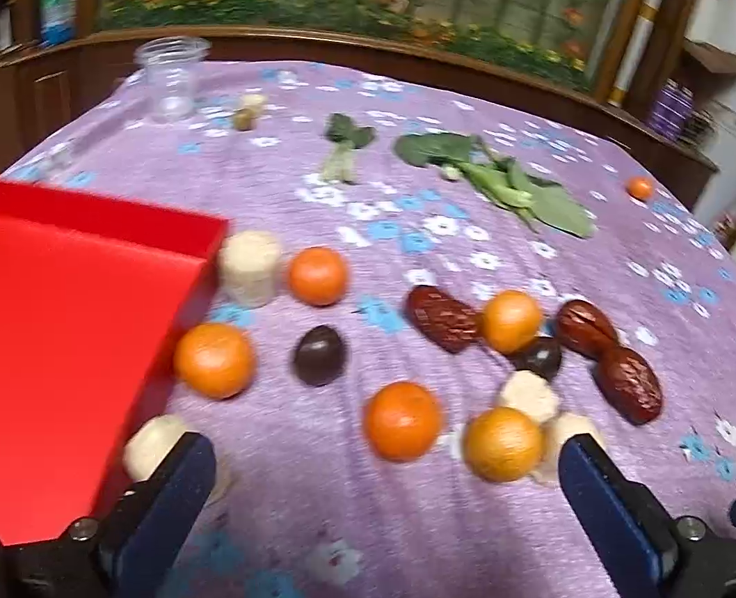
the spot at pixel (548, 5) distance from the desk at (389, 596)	1632 mm.
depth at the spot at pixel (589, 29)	1167 mm.
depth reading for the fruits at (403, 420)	162 mm.
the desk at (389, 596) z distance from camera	128 mm.
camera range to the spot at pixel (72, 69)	1003 mm.
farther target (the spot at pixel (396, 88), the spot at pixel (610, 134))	The spot at pixel (610, 134).
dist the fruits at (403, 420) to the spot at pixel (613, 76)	1624 mm.
